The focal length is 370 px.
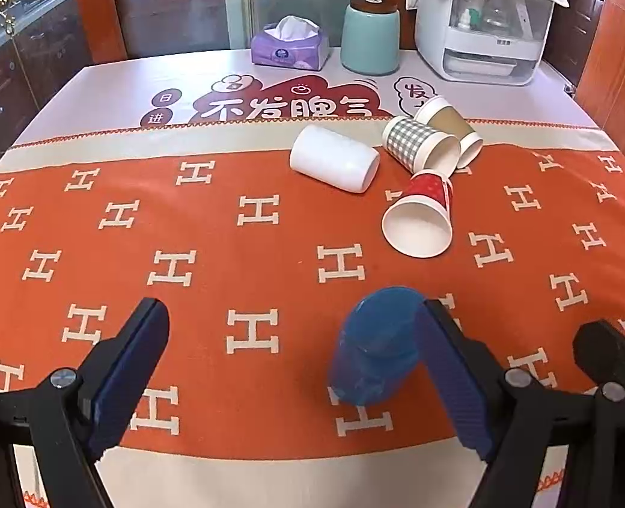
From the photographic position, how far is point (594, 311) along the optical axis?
0.338 metres

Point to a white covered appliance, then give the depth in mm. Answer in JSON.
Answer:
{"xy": [481, 5], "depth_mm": 520}

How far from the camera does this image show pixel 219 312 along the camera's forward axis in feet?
1.132

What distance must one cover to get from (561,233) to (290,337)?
36.8cm

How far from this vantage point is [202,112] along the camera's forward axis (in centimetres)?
54.7

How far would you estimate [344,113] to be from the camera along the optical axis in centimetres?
55.2

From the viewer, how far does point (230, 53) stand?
69.0 centimetres

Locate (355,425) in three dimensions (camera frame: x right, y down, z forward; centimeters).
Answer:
(3.7, 14.6, 28.7)

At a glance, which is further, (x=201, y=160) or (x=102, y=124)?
(x=102, y=124)

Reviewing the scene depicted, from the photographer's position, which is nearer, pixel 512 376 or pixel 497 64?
pixel 512 376

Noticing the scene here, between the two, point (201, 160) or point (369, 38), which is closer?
point (201, 160)

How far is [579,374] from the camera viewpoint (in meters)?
0.298

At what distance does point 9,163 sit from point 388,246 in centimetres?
63.0

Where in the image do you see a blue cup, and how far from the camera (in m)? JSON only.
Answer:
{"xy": [378, 345], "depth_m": 0.225}

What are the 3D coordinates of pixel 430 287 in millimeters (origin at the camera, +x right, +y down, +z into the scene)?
(121, 37, 367)

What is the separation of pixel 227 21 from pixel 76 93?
1.226 ft

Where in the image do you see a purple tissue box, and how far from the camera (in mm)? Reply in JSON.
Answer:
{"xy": [292, 44], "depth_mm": 610}

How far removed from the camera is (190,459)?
261 millimetres

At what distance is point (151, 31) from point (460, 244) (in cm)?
77.8

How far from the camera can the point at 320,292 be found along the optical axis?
1.189 feet

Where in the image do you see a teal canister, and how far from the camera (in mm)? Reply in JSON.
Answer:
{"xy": [371, 35], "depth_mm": 569}
